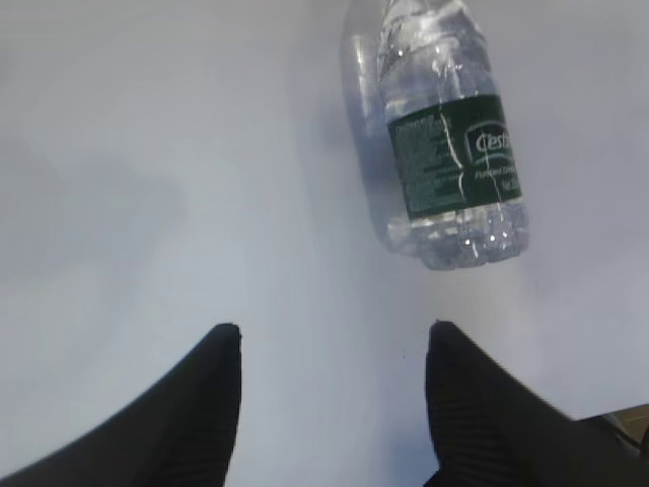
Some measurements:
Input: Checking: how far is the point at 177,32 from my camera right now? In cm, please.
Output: Approximately 28.8 cm
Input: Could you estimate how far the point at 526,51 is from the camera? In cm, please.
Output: Approximately 30.4 cm
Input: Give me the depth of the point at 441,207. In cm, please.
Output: Approximately 24.5 cm
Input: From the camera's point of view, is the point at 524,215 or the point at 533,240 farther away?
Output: The point at 533,240
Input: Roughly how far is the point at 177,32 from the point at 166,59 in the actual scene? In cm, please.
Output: Approximately 1.7 cm
